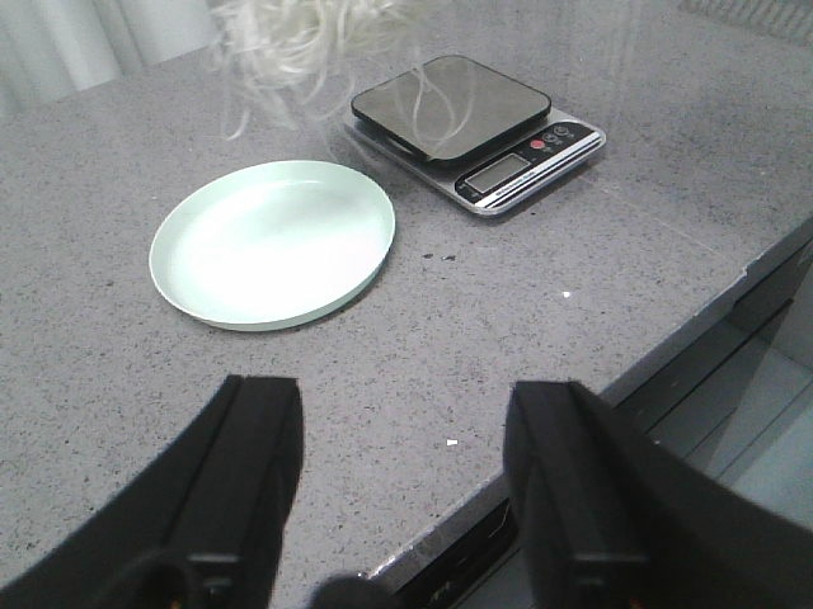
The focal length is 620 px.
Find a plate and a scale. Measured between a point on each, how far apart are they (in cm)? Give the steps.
Plate: at (277, 241), depth: about 48.7 cm
Scale: at (478, 133), depth: about 51.4 cm
Gap across the image: about 18.4 cm
Depth gap = 51.4 - 48.7 = 2.7 cm
Straight-line distance = sqrt(gap across the image^2 + depth gap^2) = sqrt(18.4^2 + 2.7^2) = 18.6 cm
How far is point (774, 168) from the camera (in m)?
0.508
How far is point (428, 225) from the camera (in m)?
0.491
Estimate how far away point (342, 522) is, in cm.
33.0
